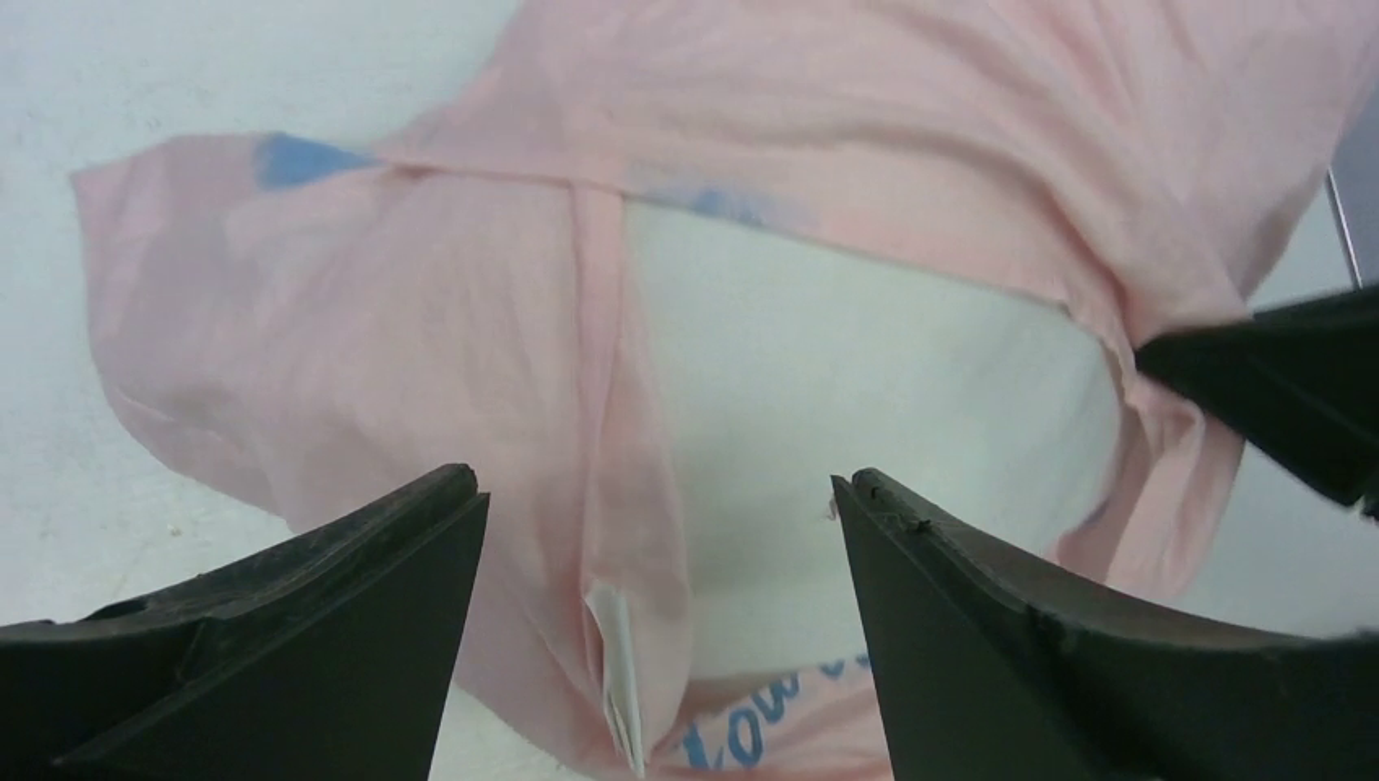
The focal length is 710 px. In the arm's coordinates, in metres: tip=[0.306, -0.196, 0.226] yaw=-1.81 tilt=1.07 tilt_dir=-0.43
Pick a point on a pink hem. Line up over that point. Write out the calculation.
Pink hem: pixel (633, 488)
Where the gripper would land: (603, 486)
Offset right in the picture: about 0.008 m
Offset up in the picture: about 0.000 m
Picture right, in the arm's axes = (cos(yaw), sin(yaw)) = (cos(-1.81), sin(-1.81)) = (-0.237, -0.972)
Picture up, in the arm's axes = (-sin(yaw), cos(yaw)) = (0.972, -0.237)
Move = offset right * picture right + offset up * picture up = 0.008 * (-0.237, -0.972) + 0.000 * (0.972, -0.237) = (-0.002, -0.008) m
Target = tip + move = (0.306, -0.196) + (-0.002, -0.008) = (0.304, -0.204) m
Distance to move = sqrt((-0.002)^2 + (-0.008)^2) = 0.008 m
Lined up before the move (within 0.02 m)? 0.008 < 0.02, so yes
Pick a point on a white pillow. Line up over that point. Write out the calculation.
White pillow: pixel (862, 391)
Where the gripper would land: (603, 486)
Offset right in the picture: about 0.077 m
Offset up in the picture: about 0.030 m
Picture right, in the arm's axes = (cos(yaw), sin(yaw)) = (cos(-1.81), sin(-1.81)) = (-0.237, -0.972)
Picture up, in the arm's axes = (-sin(yaw), cos(yaw)) = (0.972, -0.237)
Move = offset right * picture right + offset up * picture up = 0.077 * (-0.237, -0.972) + 0.030 * (0.972, -0.237) = (0.011, -0.082) m
Target = tip + move = (0.306, -0.196) + (0.011, -0.082) = (0.317, -0.278) m
Distance to move = sqrt(0.011^2 + (-0.082)^2) = 0.083 m
Lined up before the move (within 0.02 m)? 0.083 >= 0.02, so no
